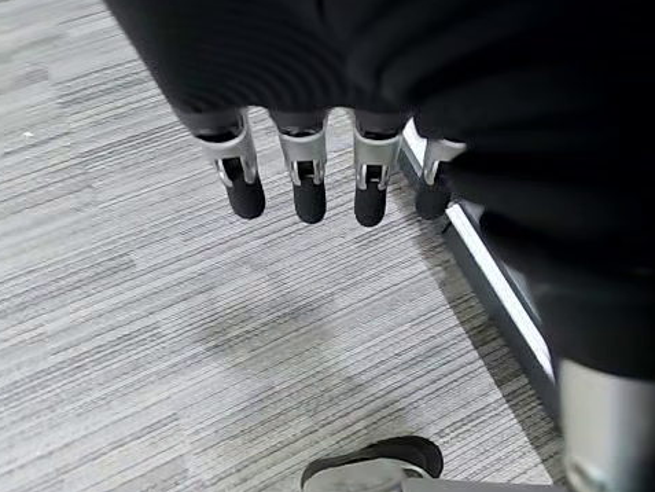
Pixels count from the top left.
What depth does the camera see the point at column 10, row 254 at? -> 70.5 cm
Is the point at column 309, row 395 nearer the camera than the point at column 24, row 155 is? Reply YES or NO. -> YES
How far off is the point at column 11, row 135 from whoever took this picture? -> 79.4 cm
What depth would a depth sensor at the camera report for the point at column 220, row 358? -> 63.8 cm
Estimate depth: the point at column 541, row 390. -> 57.2 cm
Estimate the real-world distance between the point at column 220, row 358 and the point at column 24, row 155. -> 48.5 cm
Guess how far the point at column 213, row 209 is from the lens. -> 73.3 cm
